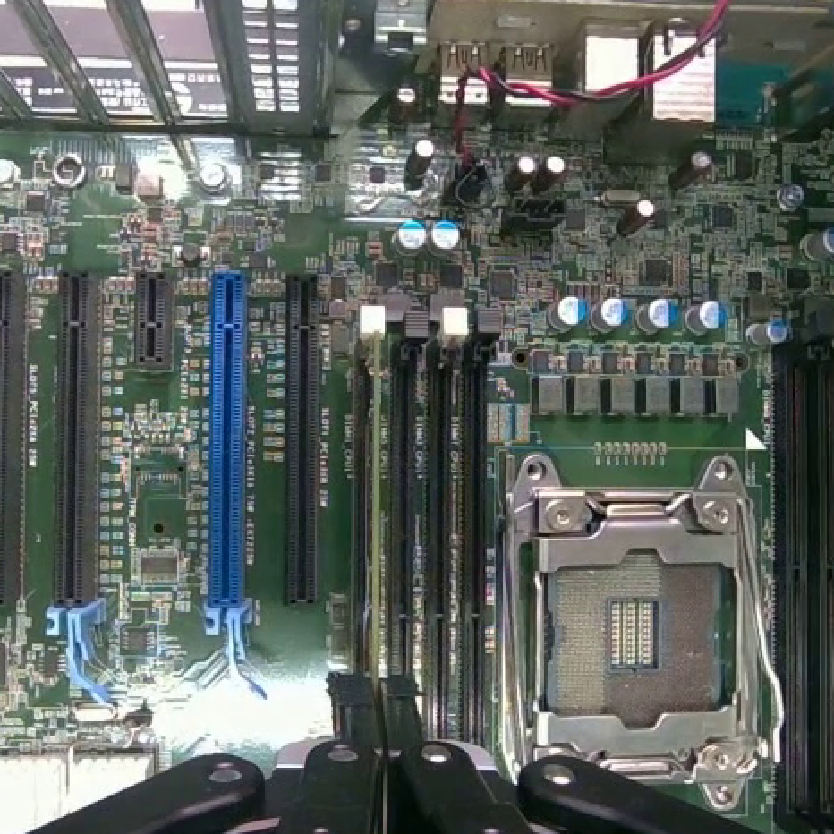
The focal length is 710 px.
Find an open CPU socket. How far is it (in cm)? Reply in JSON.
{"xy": [636, 616], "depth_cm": 20.2}
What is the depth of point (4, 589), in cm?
19.0
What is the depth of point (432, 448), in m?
0.200
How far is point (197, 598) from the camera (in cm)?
19.8
